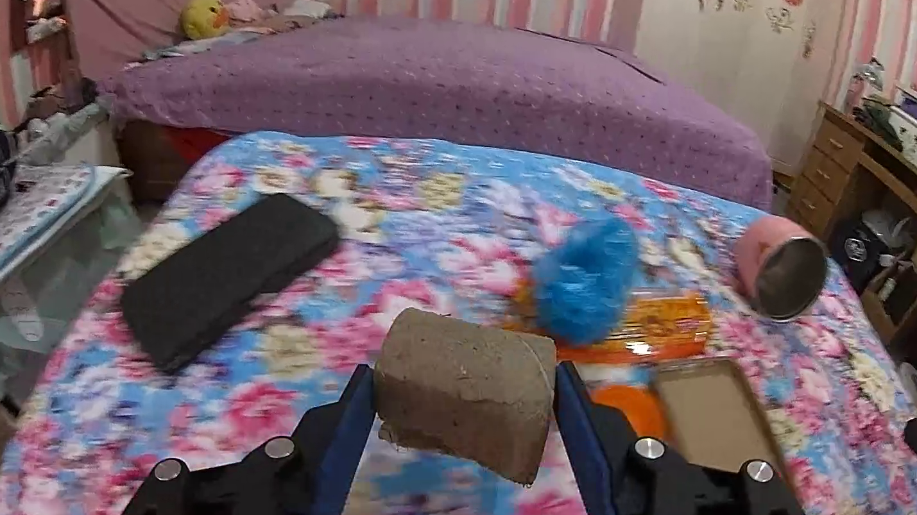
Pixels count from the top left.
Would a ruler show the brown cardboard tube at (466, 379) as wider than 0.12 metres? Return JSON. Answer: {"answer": false}
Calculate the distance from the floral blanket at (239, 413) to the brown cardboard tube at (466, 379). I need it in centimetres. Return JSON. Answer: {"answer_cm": 12.1}
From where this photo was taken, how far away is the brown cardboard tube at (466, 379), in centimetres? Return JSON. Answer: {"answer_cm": 11.2}
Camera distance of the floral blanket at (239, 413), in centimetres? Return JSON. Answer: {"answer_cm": 15.8}
